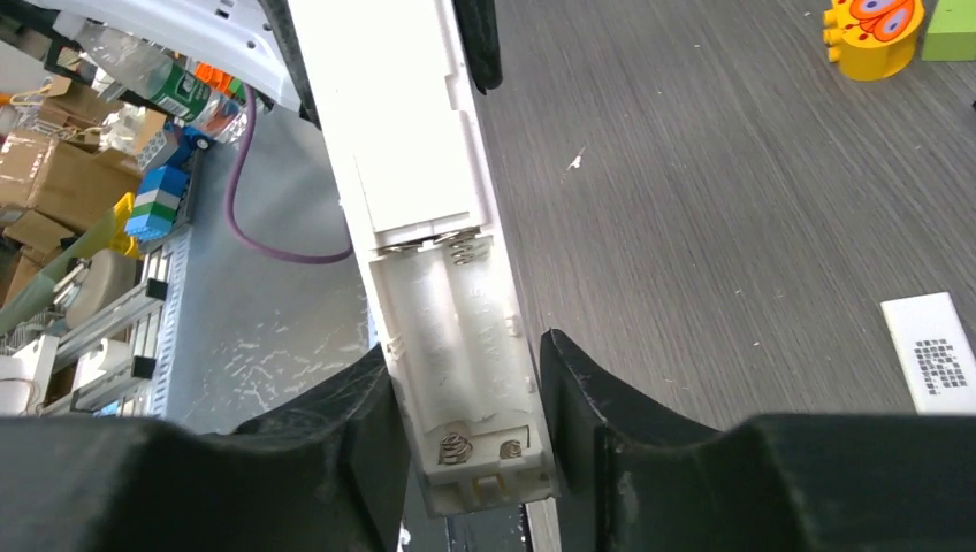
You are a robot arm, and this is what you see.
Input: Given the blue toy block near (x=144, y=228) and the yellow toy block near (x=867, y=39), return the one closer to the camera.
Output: The yellow toy block
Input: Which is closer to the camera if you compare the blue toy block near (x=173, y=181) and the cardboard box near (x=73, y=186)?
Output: The blue toy block
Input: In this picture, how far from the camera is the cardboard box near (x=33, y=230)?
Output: 2816 millimetres
